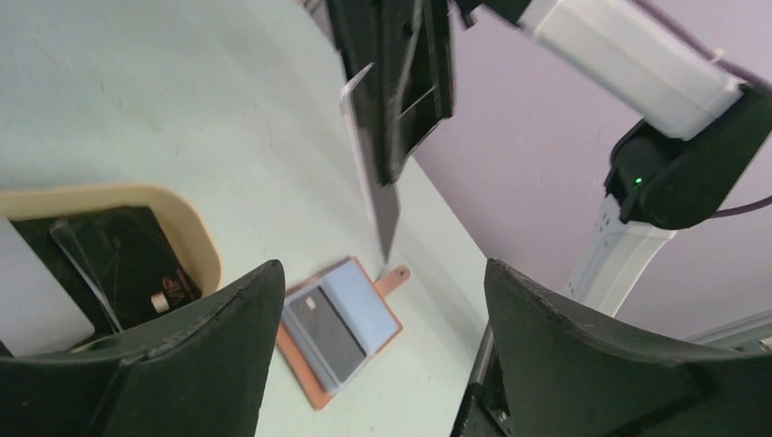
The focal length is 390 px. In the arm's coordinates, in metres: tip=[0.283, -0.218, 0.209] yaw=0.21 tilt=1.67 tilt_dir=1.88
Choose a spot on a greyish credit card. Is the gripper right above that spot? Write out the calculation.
Greyish credit card: pixel (371, 173)
Spot straight below the gripper: (162, 418)
Gap right in the image ≈ -0.003 m
Gap up in the image ≈ 0.063 m
Image right, in the arm's axes = (cos(yaw), sin(yaw)) = (cos(0.21), sin(0.21)) = (0.978, 0.208)
Image up, in the arm's axes = (-sin(yaw), cos(yaw)) = (-0.208, 0.978)
Move = gap right · image right + gap up · image up = -0.003 · (0.978, 0.208) + 0.063 · (-0.208, 0.978) = (-0.016, 0.061) m
Goal = tip + move = (0.283, -0.218) + (-0.016, 0.061) = (0.267, -0.157) m
Length of the move = √((-0.016)² + 0.061²) = 0.063 m
Lined up (within 0.02 m)? 0.063 ≥ 0.02, so no
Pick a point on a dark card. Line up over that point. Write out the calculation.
Dark card: pixel (330, 335)
Spot straight below the gripper: (162, 418)
Gap right in the image ≈ 0.113 m
Gap up in the image ≈ 0.103 m
Image right, in the arm's axes = (cos(yaw), sin(yaw)) = (cos(0.21), sin(0.21)) = (0.978, 0.208)
Image up, in the arm's axes = (-sin(yaw), cos(yaw)) = (-0.208, 0.978)
Move = gap right · image right + gap up · image up = 0.113 · (0.978, 0.208) + 0.103 · (-0.208, 0.978) = (0.089, 0.124) m
Goal = tip + move = (0.283, -0.218) + (0.089, 0.124) = (0.372, -0.094) m
Length of the move = √(0.089² + 0.124²) = 0.153 m
Already lined up (within 0.02 m)? 0.153 ≥ 0.02, so no
